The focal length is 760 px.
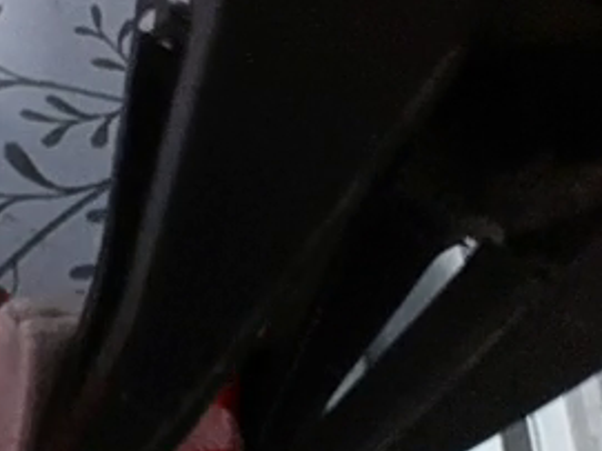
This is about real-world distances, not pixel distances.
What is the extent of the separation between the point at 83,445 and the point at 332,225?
3.4 centimetres

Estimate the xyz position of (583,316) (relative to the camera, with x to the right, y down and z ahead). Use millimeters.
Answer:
(27, 8, 70)

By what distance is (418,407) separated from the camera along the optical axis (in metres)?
0.072

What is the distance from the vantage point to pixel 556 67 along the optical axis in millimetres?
66

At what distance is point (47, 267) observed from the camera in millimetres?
123

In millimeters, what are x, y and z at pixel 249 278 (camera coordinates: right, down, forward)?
(-4, 5, 64)

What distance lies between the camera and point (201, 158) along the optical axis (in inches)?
2.37

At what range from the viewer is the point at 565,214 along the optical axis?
0.221ft

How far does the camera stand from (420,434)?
0.240 ft

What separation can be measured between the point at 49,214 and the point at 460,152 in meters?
0.082

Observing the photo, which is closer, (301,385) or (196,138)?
(196,138)

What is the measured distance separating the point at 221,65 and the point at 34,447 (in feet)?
0.177

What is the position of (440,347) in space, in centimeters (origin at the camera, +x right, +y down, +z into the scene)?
(1.4, 1.1, 7.2)

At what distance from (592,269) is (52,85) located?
11.2cm

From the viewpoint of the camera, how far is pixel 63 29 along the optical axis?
15.3 cm

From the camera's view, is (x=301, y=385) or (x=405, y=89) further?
(x=301, y=385)

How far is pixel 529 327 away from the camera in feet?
0.227

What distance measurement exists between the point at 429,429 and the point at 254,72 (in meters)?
0.039

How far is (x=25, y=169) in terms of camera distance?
0.430ft
